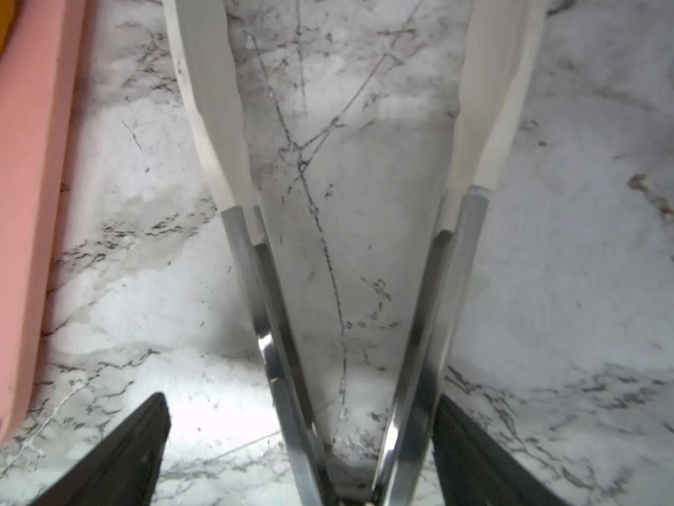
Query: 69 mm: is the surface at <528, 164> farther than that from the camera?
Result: Yep
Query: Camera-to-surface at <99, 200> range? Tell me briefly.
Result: About 106 mm from the camera.
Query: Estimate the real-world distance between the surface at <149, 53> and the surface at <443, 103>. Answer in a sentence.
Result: The distance is about 109 mm.
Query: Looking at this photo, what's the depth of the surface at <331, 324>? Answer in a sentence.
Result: That's 111 mm.
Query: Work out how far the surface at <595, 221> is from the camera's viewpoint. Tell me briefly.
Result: 109 mm, roughly.
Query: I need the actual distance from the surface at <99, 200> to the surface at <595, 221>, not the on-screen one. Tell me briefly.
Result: 180 mm
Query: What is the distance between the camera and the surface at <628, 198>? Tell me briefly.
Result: Roughly 108 mm.
